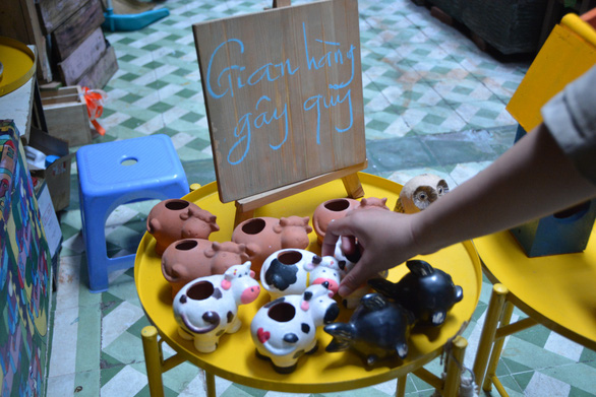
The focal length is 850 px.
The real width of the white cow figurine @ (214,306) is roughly 7.9 cm.
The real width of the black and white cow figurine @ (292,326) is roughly 7.6 cm.
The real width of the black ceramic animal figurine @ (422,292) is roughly 6.9 cm.
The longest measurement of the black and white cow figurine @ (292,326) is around 11.0 cm.
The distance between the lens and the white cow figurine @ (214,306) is 98.4 cm.
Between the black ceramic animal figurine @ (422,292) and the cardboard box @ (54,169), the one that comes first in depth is the black ceramic animal figurine.
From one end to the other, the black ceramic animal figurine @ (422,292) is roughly 11.2 cm.
